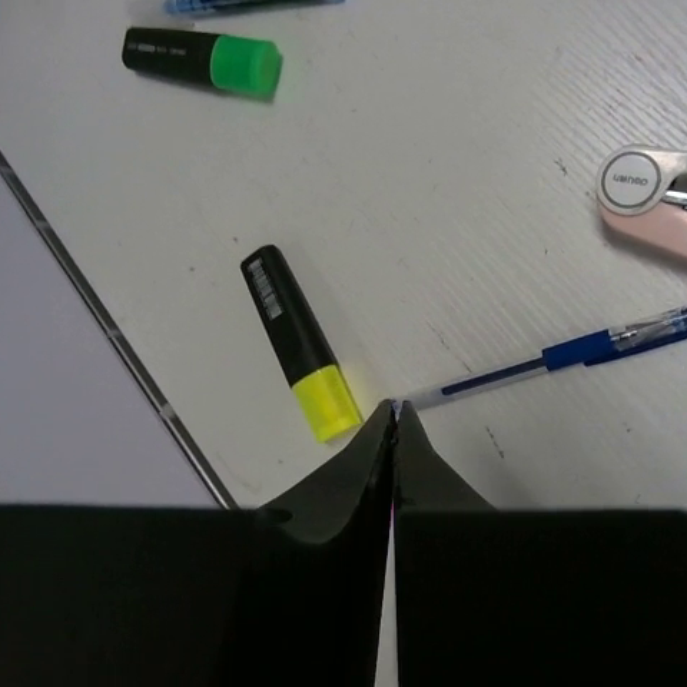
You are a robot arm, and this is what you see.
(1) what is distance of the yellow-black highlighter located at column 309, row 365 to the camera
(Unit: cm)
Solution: 27.8 cm.
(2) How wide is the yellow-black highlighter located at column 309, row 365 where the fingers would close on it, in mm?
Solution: 26 mm.
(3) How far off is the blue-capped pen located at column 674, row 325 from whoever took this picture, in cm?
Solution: 22.3 cm.
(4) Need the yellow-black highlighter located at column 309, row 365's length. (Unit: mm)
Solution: 104 mm.
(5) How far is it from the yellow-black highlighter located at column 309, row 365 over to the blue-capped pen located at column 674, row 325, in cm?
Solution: 16.6 cm.
